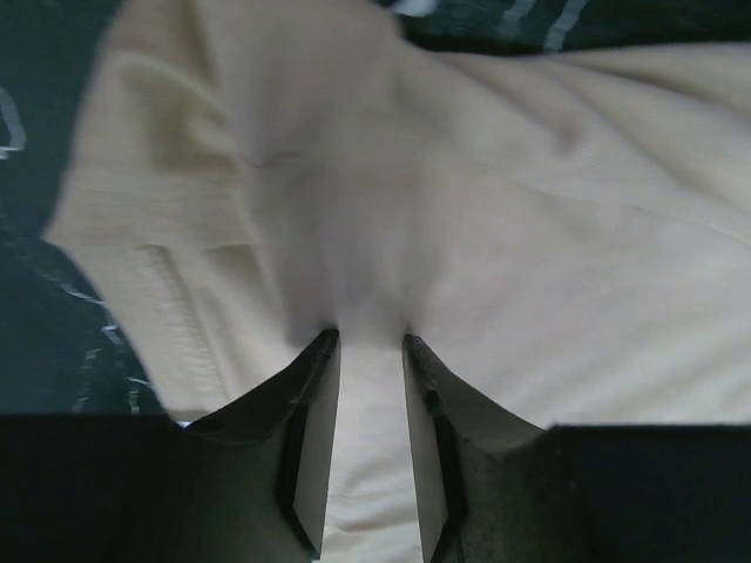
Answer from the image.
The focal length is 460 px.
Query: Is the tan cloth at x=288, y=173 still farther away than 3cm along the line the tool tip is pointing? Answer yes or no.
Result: no
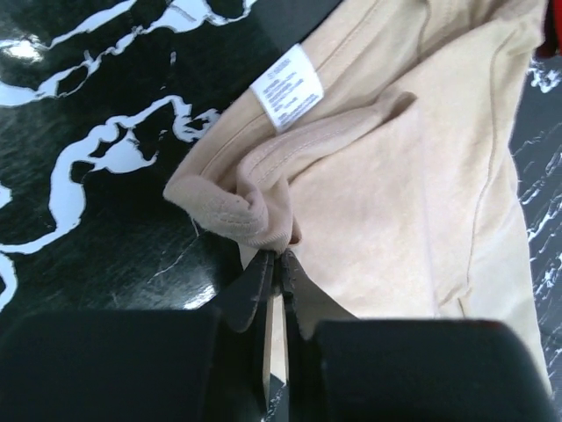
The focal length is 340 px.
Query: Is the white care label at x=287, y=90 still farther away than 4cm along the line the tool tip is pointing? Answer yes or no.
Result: yes
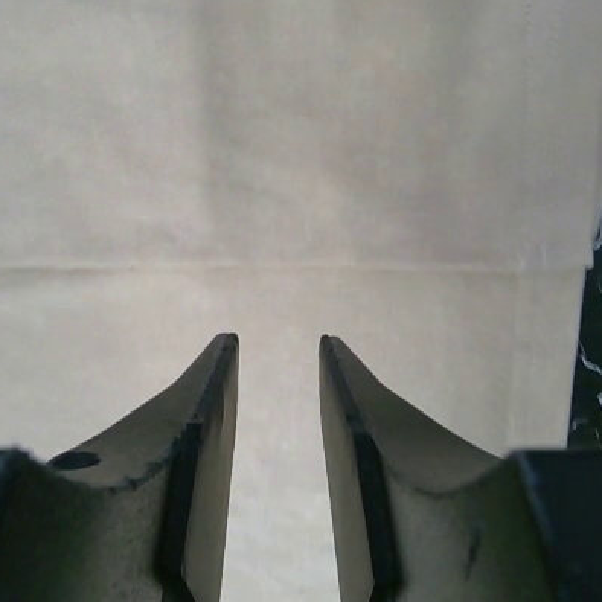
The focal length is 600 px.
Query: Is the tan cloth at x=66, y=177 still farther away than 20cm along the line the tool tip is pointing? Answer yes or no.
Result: no
